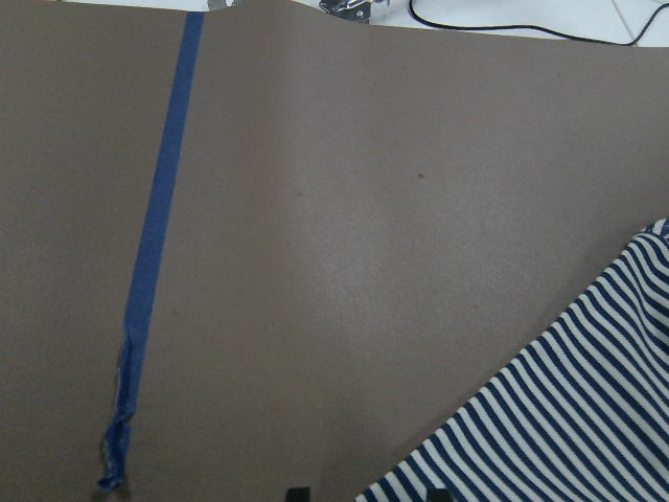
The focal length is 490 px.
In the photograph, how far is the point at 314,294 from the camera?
0.203 metres

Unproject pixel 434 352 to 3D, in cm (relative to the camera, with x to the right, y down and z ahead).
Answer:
(4.0, 4.0, 19.5)

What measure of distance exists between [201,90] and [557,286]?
0.200 metres

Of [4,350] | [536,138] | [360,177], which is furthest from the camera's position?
[536,138]

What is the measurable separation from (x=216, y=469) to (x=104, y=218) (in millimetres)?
116

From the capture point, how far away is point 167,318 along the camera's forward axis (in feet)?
0.626

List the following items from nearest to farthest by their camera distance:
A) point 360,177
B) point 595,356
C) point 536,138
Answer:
point 595,356 < point 360,177 < point 536,138

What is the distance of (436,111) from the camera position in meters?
0.265

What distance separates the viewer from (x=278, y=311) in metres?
0.197

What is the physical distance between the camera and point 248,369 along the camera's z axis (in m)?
0.184

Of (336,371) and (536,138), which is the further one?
(536,138)

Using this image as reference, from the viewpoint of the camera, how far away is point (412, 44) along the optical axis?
0.292 metres

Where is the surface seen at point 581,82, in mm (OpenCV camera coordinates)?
(148, -103, 291)

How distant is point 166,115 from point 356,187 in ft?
0.336

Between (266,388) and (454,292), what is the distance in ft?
0.292

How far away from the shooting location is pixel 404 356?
193mm

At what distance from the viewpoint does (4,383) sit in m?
0.172

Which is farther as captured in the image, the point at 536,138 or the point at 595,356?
the point at 536,138

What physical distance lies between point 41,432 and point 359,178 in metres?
0.165

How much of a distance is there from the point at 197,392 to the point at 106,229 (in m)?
0.083

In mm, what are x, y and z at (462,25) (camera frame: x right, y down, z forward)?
(128, -229, 487)

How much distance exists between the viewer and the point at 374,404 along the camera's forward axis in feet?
0.599
